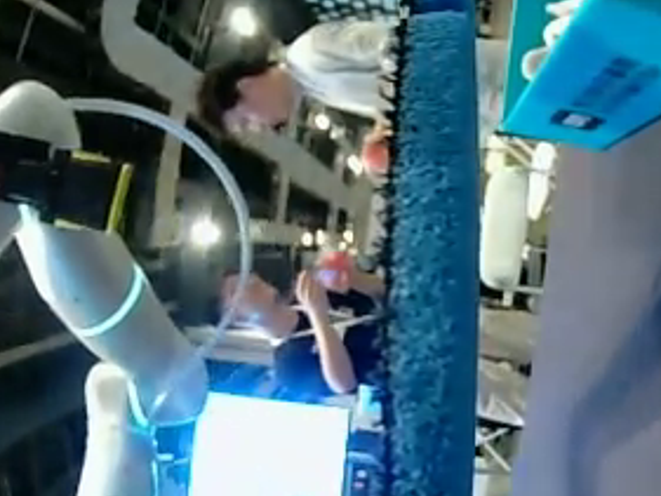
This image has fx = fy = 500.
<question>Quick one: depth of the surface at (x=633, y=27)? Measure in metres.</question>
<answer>0.286 metres</answer>
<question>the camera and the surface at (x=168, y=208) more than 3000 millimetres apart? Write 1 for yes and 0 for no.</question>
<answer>1</answer>
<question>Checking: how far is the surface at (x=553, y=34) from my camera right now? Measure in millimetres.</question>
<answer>457 millimetres</answer>
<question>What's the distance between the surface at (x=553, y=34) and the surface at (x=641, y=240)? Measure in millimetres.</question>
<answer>242 millimetres</answer>
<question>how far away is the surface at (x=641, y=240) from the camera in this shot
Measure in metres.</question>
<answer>0.442 metres</answer>
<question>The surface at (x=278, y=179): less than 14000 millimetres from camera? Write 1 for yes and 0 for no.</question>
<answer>1</answer>
